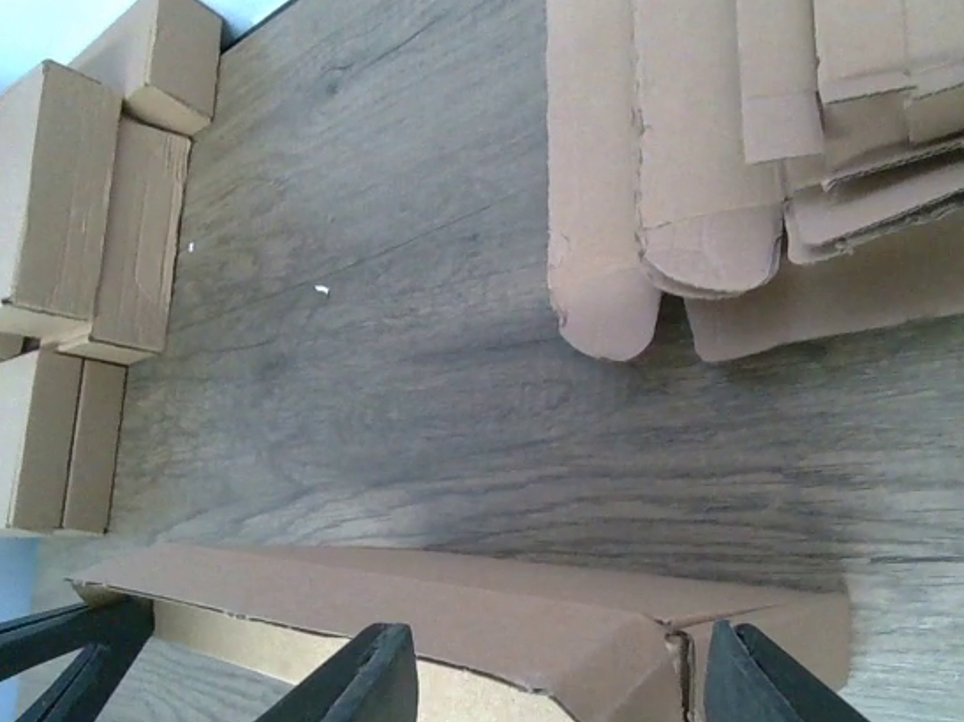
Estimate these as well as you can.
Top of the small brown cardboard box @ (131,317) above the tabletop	1.9 inches.
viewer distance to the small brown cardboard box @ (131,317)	20.3 inches.
